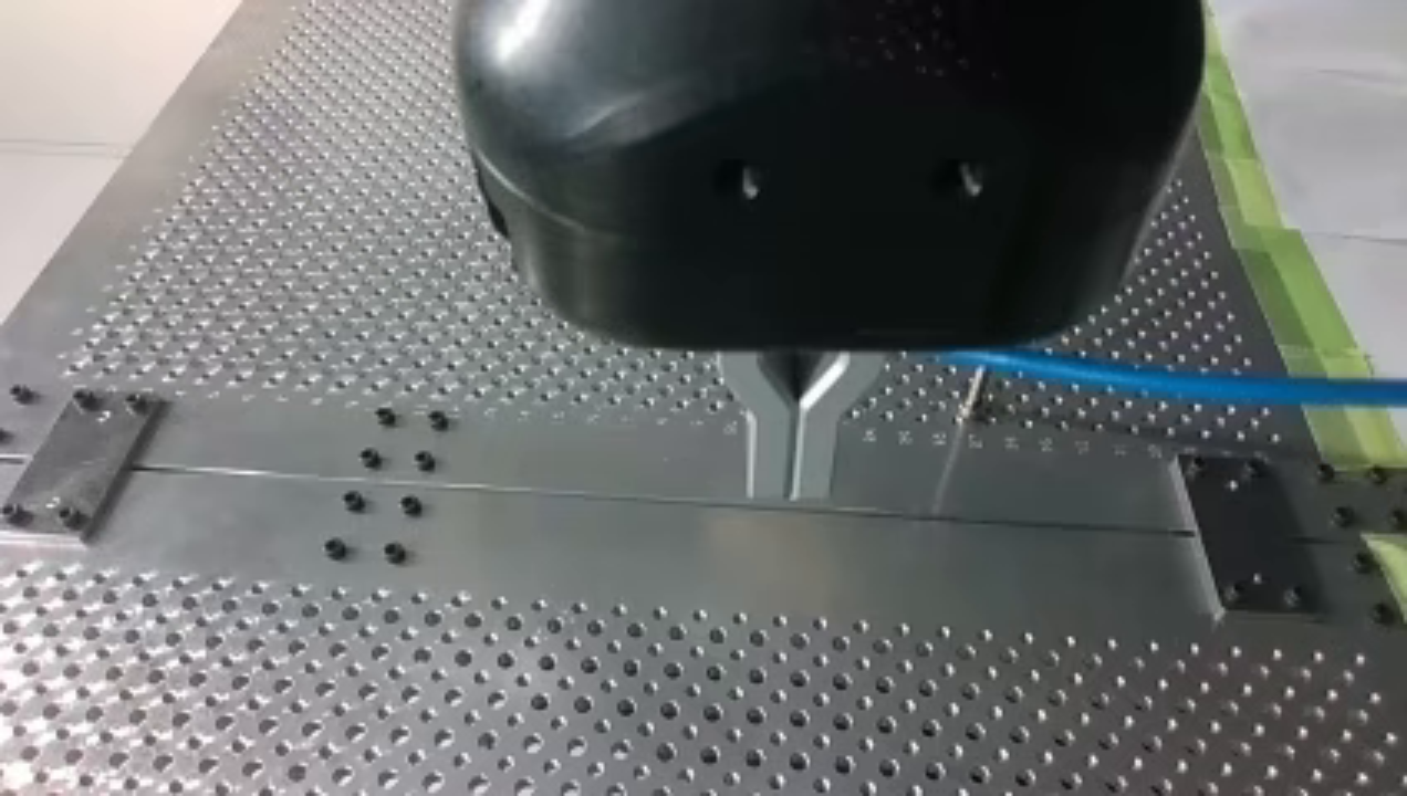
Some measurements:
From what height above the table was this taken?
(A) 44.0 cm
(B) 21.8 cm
A
